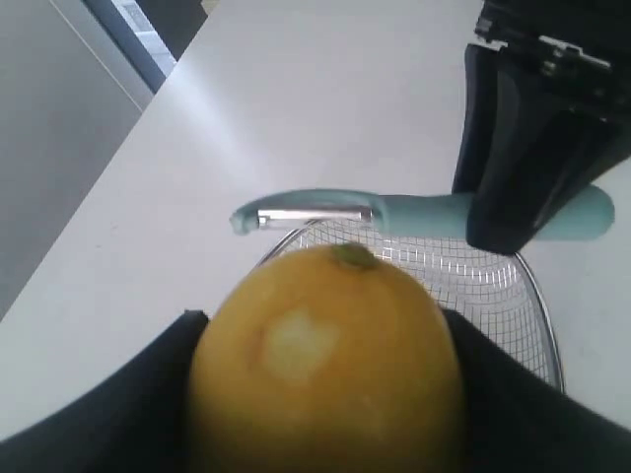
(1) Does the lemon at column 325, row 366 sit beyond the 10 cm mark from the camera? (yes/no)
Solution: No
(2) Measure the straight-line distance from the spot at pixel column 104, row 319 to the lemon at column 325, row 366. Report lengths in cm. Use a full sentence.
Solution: The actual distance between the spot at pixel column 104, row 319 and the lemon at column 325, row 366 is close to 41.7 cm.
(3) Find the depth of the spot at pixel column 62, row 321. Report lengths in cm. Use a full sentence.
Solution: The spot at pixel column 62, row 321 is at a depth of 46.0 cm.
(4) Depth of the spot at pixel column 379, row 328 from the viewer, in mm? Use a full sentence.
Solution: The z-distance from the camera to the spot at pixel column 379, row 328 is 84 mm.
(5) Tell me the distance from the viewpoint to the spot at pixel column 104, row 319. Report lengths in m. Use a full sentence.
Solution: The distance from the camera to the spot at pixel column 104, row 319 is 0.443 m.
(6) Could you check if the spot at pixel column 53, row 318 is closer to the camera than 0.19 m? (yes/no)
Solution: No
